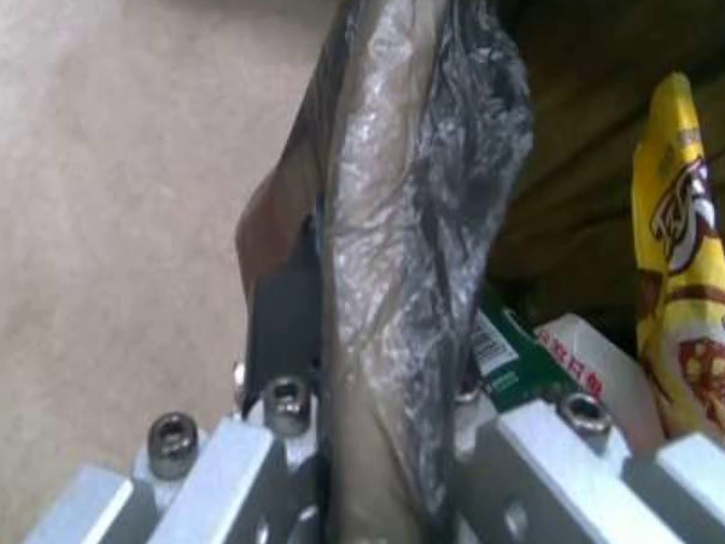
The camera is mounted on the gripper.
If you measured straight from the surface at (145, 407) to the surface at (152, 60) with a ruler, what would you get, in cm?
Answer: 33.3
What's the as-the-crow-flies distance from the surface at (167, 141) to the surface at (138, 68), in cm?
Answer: 10.4
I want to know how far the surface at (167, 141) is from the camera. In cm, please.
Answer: 62.0
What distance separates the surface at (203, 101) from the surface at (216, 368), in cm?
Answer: 24.3
